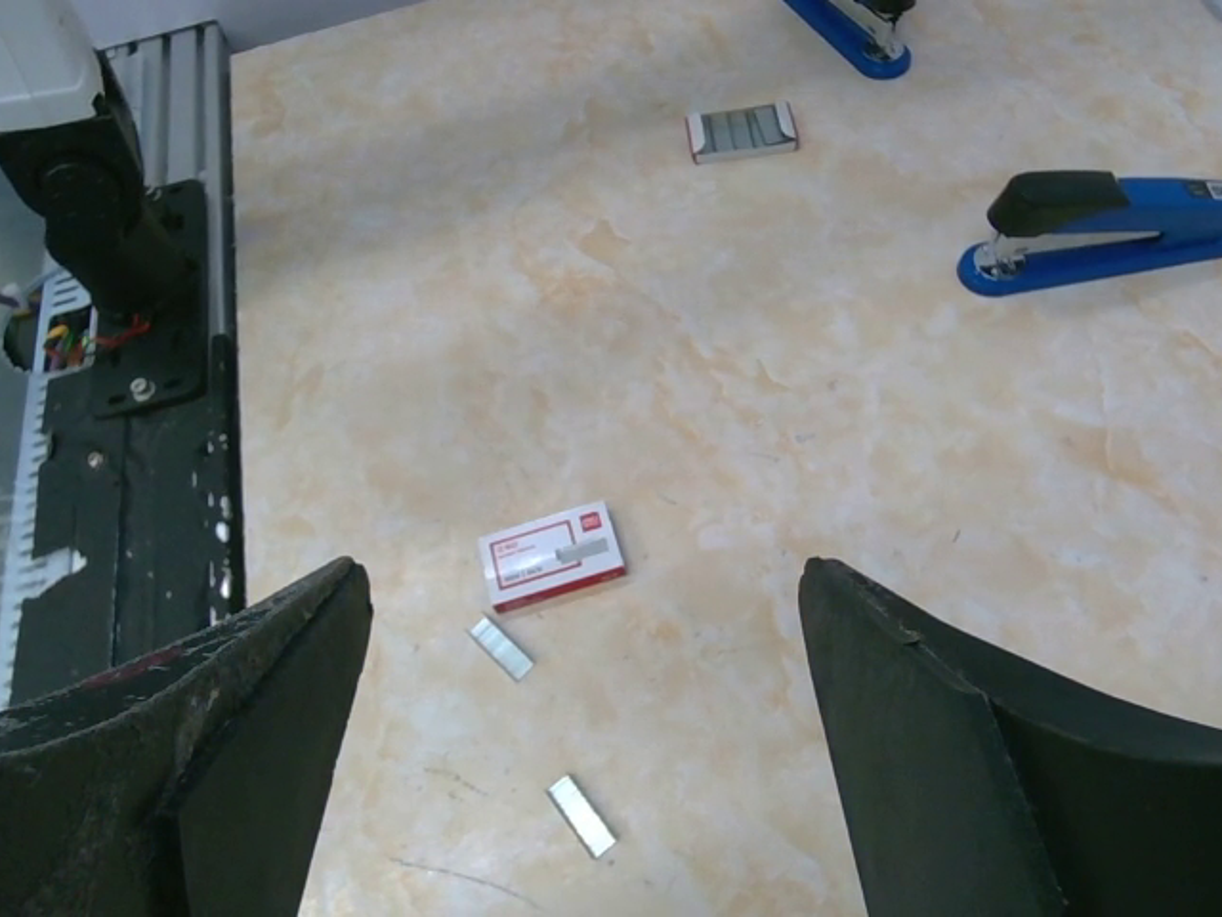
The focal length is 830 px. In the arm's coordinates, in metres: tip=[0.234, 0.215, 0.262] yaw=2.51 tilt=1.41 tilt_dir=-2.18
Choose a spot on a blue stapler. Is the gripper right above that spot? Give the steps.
Blue stapler: at (1083, 224)
Going straight down, the gripper lands at: (647, 804)
Error right in the picture: about 0.240 m
Error up in the picture: about 0.273 m
Picture right, in the arm's axes = (cos(yaw), sin(yaw)) = (cos(2.51), sin(2.51)) = (-0.807, 0.590)
Picture up, in the arm's axes = (-sin(yaw), cos(yaw)) = (-0.590, -0.807)
Move = error right * picture right + error up * picture up = 0.240 * (-0.807, 0.590) + 0.273 * (-0.590, -0.807) = (-0.355, -0.079) m
Goal = tip + move = (0.234, 0.215) + (-0.355, -0.079) = (-0.121, 0.136) m
Length of the move = sqrt((-0.355)^2 + (-0.079)^2) = 0.364 m
Lined up (within 0.02 m)? 0.364 >= 0.02, so no
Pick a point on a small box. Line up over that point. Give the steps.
Small box: at (550, 554)
Going straight down, the gripper lands at: (647, 804)
Error right in the picture: about -0.045 m
Error up in the picture: about 0.116 m
Picture right, in the arm's axes = (cos(yaw), sin(yaw)) = (cos(2.51), sin(2.51)) = (-0.807, 0.590)
Picture up, in the arm's axes = (-sin(yaw), cos(yaw)) = (-0.590, -0.807)
Move = error right * picture right + error up * picture up = -0.045 * (-0.807, 0.590) + 0.116 * (-0.590, -0.807) = (-0.032, -0.120) m
Goal = tip + move = (0.234, 0.215) + (-0.032, -0.120) = (0.202, 0.095) m
Length of the move = sqrt((-0.032)^2 + (-0.120)^2) = 0.124 m
Lined up before moving (within 0.02 m)? 0.124 >= 0.02, so no
